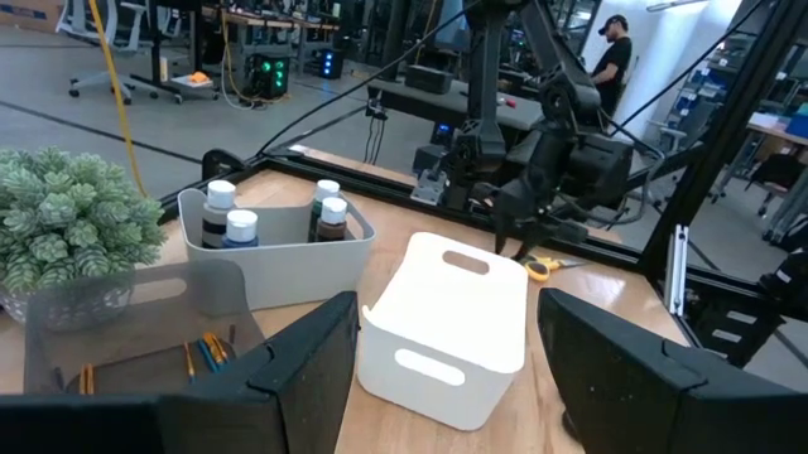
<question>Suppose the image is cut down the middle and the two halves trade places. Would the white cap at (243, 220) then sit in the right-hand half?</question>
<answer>Yes</answer>
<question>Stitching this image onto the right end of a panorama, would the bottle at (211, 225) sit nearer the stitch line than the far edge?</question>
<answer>Yes</answer>
